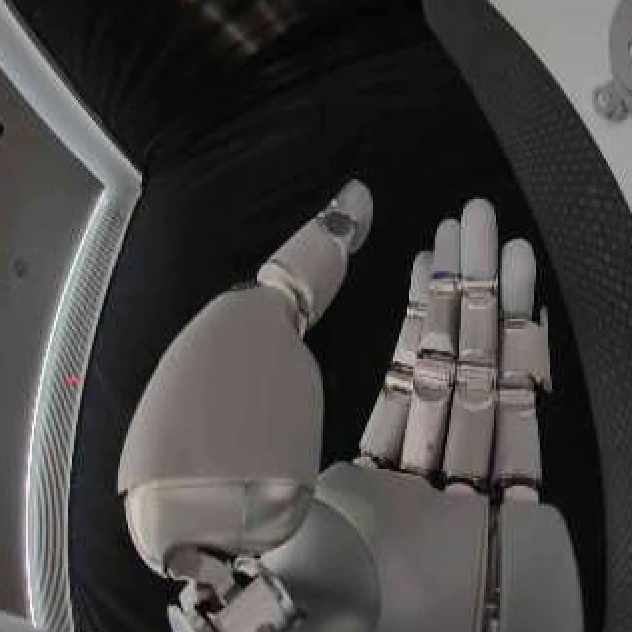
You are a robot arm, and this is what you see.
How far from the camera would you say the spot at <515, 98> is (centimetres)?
~21.8cm
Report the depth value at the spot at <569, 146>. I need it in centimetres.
~15.2cm
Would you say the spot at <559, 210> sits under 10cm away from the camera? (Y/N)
N
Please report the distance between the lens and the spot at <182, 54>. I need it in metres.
~1.067m
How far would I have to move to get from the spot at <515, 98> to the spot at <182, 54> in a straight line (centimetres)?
~153.3cm
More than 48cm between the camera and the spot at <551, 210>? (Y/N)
N
